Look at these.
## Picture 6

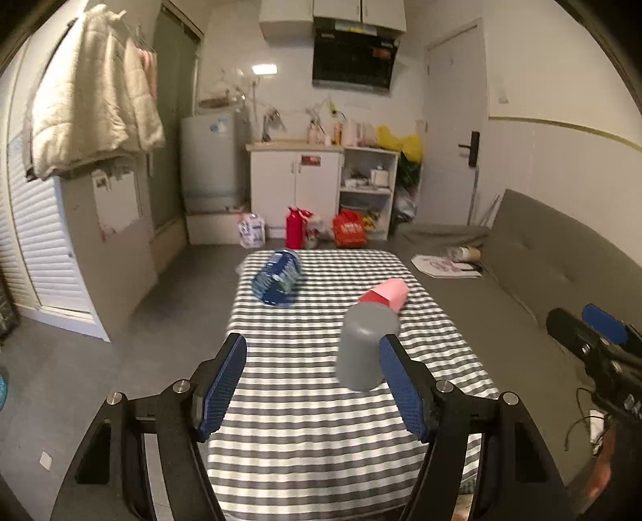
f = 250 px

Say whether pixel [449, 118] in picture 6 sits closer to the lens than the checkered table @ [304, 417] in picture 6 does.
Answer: No.
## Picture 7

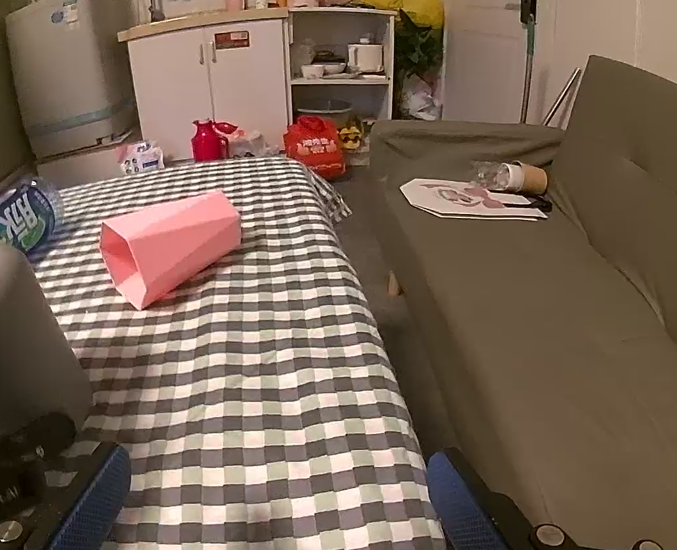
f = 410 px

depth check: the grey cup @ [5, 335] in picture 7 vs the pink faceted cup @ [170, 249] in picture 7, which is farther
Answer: The pink faceted cup.
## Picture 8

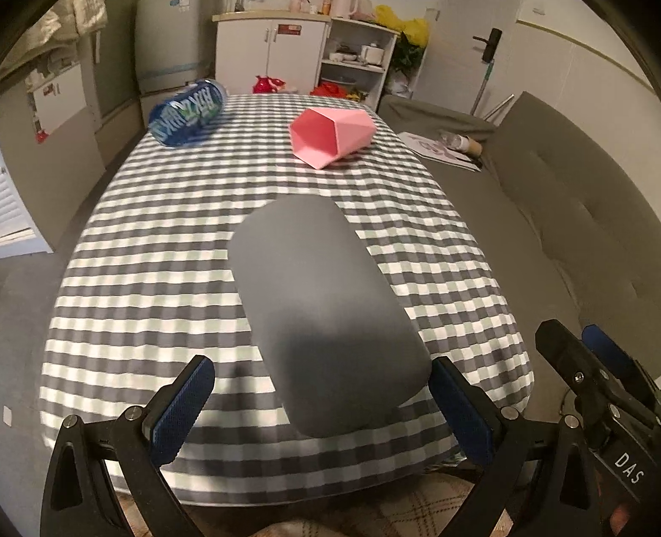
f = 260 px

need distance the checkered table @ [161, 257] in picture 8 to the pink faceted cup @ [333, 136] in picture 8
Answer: 20.0cm.
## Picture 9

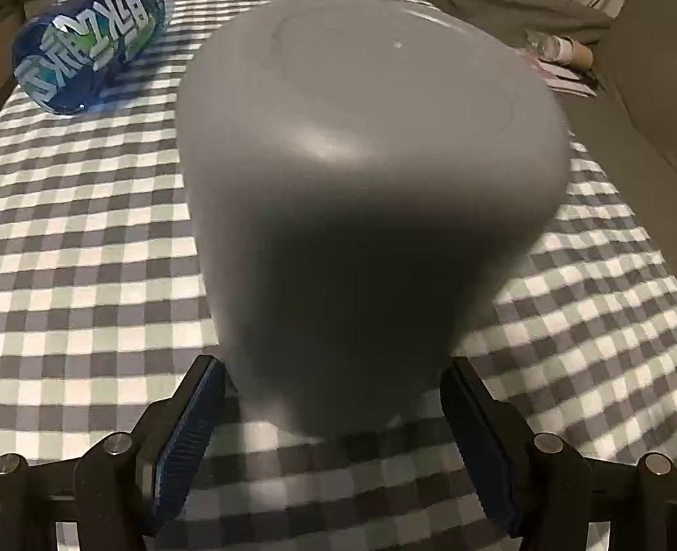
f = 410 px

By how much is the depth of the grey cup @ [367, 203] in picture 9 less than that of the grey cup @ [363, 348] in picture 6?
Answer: 21.4cm.
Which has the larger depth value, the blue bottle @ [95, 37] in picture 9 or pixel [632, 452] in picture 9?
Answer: The blue bottle @ [95, 37] in picture 9.
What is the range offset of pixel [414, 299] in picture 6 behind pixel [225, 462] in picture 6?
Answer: 28.2cm.
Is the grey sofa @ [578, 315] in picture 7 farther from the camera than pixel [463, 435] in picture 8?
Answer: Yes.
